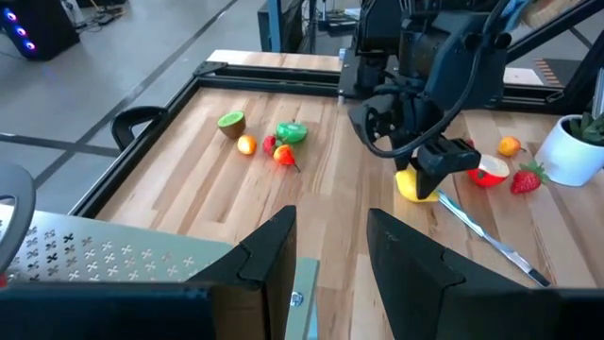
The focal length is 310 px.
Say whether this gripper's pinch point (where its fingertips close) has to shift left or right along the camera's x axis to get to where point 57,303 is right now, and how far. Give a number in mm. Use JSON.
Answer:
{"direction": "left", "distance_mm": 39}

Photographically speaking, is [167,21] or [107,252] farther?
[167,21]

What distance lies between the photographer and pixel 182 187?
1.513 feet

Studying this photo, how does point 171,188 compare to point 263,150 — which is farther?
point 263,150

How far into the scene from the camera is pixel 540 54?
2533 mm

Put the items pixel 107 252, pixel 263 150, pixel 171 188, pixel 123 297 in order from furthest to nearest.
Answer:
pixel 263 150, pixel 171 188, pixel 107 252, pixel 123 297

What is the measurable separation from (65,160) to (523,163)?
7.424ft

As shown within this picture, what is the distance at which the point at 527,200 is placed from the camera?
16.70 inches

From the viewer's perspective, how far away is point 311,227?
405mm

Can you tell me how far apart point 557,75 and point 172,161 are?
112.96 inches

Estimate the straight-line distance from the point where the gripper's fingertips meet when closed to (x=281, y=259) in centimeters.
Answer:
3.9

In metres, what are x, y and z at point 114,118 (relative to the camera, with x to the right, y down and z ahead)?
(-0.331, -0.094, 0.530)

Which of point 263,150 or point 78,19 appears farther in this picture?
point 78,19

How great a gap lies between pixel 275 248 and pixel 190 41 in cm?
342.9

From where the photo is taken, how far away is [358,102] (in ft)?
2.00

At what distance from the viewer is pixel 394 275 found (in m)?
0.08

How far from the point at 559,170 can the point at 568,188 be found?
3.1 centimetres

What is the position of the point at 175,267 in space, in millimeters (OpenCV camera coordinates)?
(-86, 64, 203)

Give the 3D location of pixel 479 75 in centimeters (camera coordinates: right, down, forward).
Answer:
(14.5, -8.0, 24.9)

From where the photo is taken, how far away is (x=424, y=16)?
0.28 metres

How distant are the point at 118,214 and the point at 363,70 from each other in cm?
47.8

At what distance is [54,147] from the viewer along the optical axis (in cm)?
193.0

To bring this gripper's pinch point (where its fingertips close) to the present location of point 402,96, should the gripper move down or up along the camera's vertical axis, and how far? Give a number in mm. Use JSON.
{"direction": "up", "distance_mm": 103}

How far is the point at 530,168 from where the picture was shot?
0.43 m

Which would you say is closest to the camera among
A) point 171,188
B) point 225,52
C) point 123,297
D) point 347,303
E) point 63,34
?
point 123,297

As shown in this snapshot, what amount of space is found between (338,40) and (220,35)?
129.1 cm

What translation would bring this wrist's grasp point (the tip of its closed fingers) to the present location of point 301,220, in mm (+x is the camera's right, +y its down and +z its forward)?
(-13, 46, 304)
